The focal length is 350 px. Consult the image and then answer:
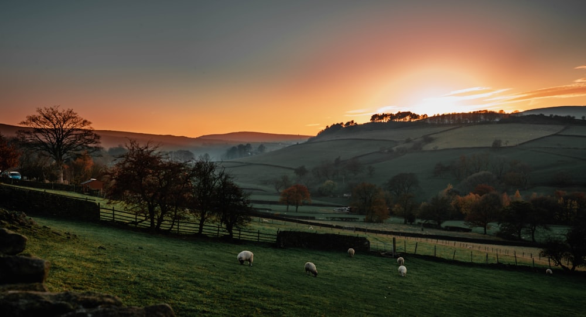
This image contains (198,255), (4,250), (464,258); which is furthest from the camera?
(464,258)

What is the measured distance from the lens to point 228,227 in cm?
3775

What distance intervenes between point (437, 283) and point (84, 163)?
77.6 m

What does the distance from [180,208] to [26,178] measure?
42397mm

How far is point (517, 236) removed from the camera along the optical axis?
73.6 m

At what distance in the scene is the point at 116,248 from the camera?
21641 millimetres

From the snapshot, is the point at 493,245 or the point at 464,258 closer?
the point at 464,258

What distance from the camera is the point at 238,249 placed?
1261 inches

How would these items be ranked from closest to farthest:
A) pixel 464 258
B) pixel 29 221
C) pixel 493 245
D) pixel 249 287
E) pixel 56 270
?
1. pixel 56 270
2. pixel 249 287
3. pixel 29 221
4. pixel 464 258
5. pixel 493 245

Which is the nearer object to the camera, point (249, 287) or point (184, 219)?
point (249, 287)

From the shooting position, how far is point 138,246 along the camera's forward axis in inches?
933

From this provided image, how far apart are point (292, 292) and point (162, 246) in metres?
12.7

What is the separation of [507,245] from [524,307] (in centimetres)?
4925

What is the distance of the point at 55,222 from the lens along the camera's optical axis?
2897 cm

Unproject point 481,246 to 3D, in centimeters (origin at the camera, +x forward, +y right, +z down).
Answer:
(6125, 3270, 1521)

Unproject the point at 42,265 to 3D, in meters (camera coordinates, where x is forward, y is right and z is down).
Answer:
(6.22, -4.42, 1.89)

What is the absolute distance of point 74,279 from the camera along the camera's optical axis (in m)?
13.2

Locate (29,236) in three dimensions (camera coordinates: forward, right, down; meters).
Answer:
(18.11, -13.55, 3.99)

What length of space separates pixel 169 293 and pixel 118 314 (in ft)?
31.4

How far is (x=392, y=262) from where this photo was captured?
35625 millimetres

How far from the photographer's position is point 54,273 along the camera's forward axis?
13203mm

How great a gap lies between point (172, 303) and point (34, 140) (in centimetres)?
5308

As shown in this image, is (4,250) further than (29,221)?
No
